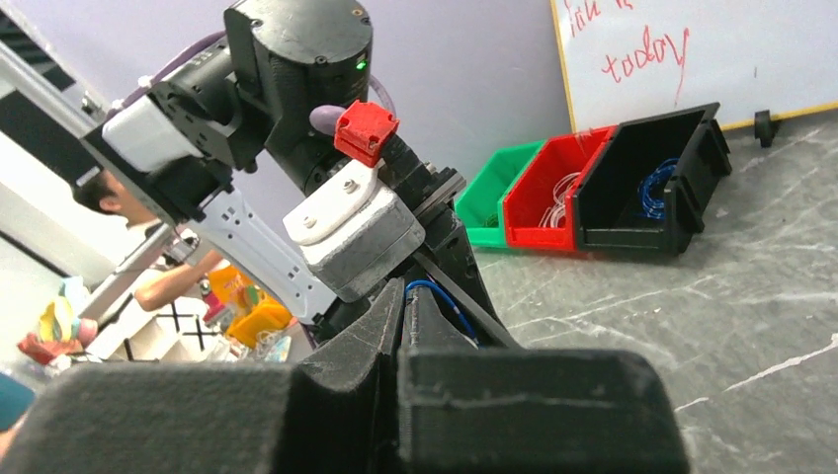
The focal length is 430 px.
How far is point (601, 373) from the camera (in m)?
0.032
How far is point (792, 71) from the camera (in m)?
0.452
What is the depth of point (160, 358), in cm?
264.0
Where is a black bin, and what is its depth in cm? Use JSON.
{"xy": [644, 150], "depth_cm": 55.3}
